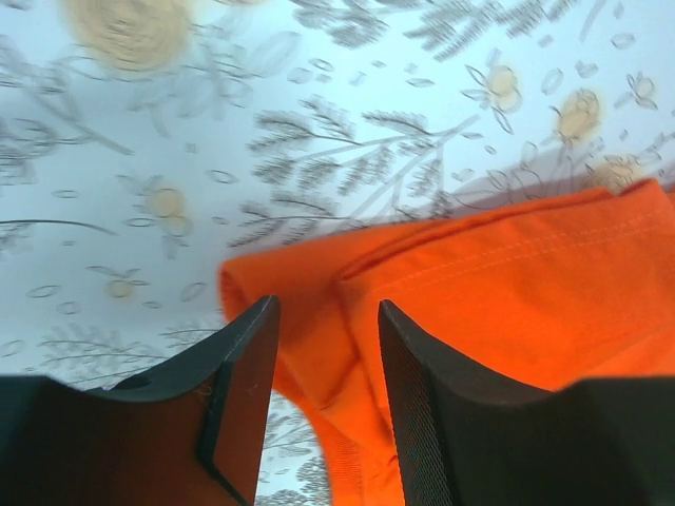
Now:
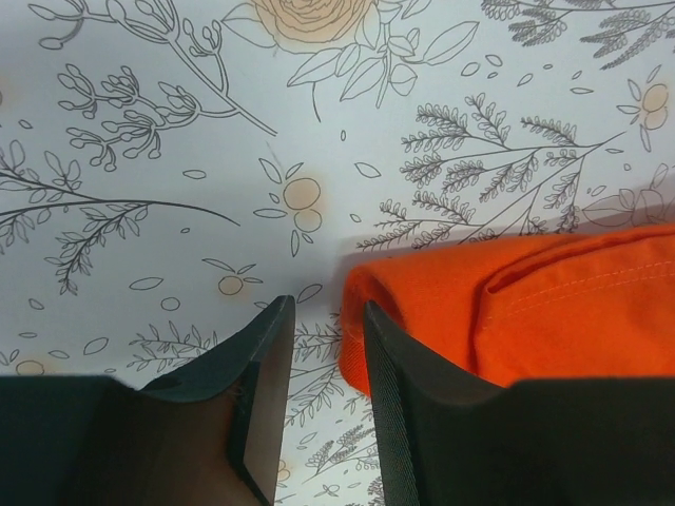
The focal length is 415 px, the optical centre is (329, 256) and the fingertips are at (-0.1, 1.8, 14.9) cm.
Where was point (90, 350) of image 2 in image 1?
[6, 352]
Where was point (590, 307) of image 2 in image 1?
[468, 289]
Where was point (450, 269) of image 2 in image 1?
[305, 261]
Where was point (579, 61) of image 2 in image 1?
[409, 55]
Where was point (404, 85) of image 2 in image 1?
[238, 97]
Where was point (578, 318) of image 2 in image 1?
[458, 301]
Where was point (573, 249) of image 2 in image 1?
[435, 233]
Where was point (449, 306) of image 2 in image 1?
[307, 295]
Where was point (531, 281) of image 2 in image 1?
[388, 268]
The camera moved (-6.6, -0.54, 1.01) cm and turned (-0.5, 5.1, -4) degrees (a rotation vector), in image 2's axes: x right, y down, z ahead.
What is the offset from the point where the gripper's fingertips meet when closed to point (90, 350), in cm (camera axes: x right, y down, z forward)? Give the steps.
Same point in image 1: (6, 352)
Lens distortion: small
Corrected for the turn = (6, 352) rotated by (0.5, -5.1, 4) degrees = (-64, 330)
Parallax in x = -64 - 90 = -154 px
Pixels from centre = -64 - 329 = -393 px
Depth = (focal length * move right - pixels from centre * move ahead) / parallax = (415 * (-6.6) - (-393) * 1.01) / (-154) = (-2739 - (-396.93)) / (-154) = -2342.07 / (-154) = 15.2 cm
Right of the camera: about -8.9 cm
Down from the camera: about 3.5 cm
Offset = (right, down, depth) - fingertips = (-8.9, 3.5, 15.2) - (-0.1, 1.8, 14.9) = (-8.8, 1.7, 0.3) cm
Between the fingers? no
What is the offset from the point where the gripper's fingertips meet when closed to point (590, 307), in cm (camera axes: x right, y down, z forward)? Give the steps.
Same point in image 1: (468, 289)
Lens distortion: small
Corrected for the turn = (468, 289) rotated by (0.5, -5.1, 4) degrees = (426, 293)
Parallax in x = 426 - 590 = -164 px
Pixels from centre = 426 - 329 = 97 px
Depth = (focal length * move right - pixels from centre * move ahead) / parallax = (415 * (-6.6) - 97 * 1.01) / (-164) = (-2739 - 97.97) / (-164) = -2836.97 / (-164) = 17.3 cm
Right of the camera = (x - centre x) * depth / focal length = (590 - 329) * 17.3 / 415 = 10.9 cm
Down from the camera = (y - centre y) * depth / focal length = (307 - 256) * 17.3 / 415 = 2.1 cm
Offset = (right, down, depth) - fingertips = (10.9, 2.1, 17.3) - (-0.1, 1.8, 14.9) = (11.0, 0.3, 2.4) cm
Between the fingers? no
